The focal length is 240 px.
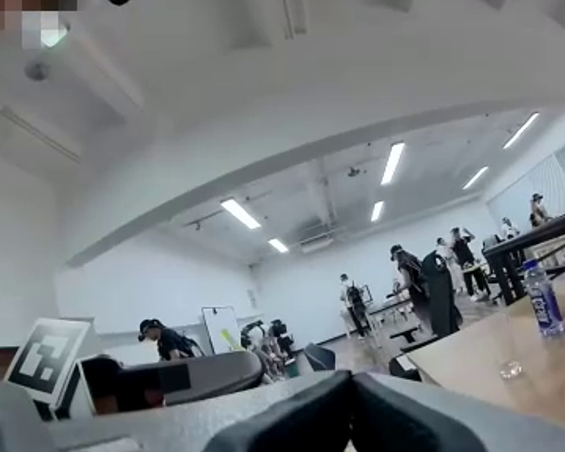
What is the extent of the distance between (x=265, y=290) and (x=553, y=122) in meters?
7.899

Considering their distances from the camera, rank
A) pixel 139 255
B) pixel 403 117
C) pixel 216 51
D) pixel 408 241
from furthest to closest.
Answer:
pixel 408 241
pixel 139 255
pixel 216 51
pixel 403 117

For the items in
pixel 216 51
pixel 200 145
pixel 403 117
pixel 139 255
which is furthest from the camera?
pixel 139 255

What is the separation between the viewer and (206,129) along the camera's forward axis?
2054 mm

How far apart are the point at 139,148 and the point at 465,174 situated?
20.885ft

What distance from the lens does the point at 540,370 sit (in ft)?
0.826

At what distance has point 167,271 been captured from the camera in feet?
13.138

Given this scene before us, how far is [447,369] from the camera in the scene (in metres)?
0.500

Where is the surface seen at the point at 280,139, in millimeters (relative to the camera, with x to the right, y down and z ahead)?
(-28, -665, 1833)

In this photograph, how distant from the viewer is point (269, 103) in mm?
1971

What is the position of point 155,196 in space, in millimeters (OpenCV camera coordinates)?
(-1075, -260, 1997)

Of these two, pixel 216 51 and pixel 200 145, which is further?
pixel 216 51

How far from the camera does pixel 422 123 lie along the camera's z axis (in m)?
1.743

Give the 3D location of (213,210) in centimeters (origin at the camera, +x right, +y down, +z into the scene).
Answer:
(-125.7, -29.1, 442.7)

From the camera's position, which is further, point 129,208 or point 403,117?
point 129,208

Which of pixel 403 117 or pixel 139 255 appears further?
pixel 139 255

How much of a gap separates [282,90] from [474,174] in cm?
545.6

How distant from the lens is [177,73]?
241.1 cm

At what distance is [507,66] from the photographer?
1550mm

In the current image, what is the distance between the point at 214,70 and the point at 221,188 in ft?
4.244

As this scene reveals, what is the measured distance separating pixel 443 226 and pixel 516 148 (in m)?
2.703

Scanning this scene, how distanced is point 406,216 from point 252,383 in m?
6.246

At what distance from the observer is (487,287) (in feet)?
11.622
